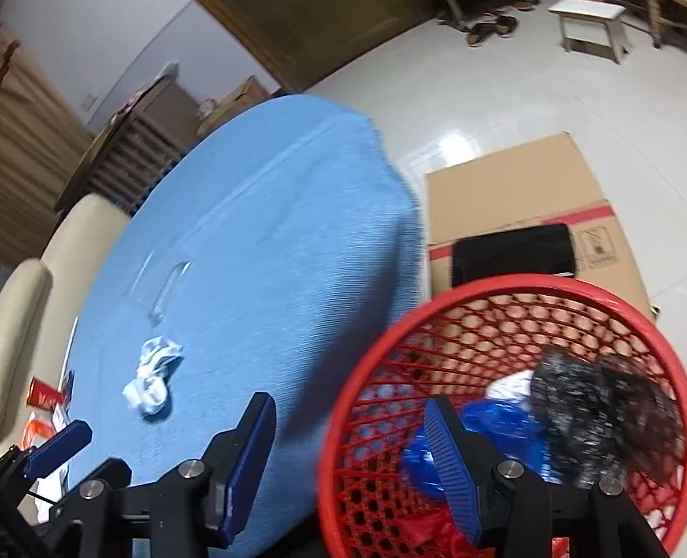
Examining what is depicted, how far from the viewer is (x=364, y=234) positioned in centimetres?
26.2

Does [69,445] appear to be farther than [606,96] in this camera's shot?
No

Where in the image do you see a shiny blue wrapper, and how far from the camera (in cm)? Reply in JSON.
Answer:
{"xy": [497, 431], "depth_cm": 22.3}

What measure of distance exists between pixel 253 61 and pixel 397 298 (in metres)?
2.577

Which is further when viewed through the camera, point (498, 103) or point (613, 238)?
point (498, 103)

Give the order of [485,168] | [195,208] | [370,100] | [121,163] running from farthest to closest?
[121,163], [370,100], [195,208], [485,168]

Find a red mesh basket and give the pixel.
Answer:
(682, 402)

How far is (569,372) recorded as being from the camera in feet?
0.615

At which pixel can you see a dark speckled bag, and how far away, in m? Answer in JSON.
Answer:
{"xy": [595, 419], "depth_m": 0.164}

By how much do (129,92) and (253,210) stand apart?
273.8 centimetres

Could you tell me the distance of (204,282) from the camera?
35.1 centimetres

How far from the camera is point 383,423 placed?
0.254 metres

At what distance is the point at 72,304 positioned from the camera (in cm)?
77.7

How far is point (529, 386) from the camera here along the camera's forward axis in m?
0.215

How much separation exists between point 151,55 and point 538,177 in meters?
2.737

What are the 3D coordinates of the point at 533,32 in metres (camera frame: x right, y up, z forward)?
(0.952, 1.286, 1.298)

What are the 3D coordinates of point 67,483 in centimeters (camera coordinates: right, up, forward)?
(-44.9, -31.7, 36.8)

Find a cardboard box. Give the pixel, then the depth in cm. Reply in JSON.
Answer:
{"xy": [515, 188], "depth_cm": 40.3}

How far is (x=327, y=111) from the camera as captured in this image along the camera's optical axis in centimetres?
40.5

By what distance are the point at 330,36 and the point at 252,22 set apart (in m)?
0.567

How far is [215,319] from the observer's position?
302 millimetres
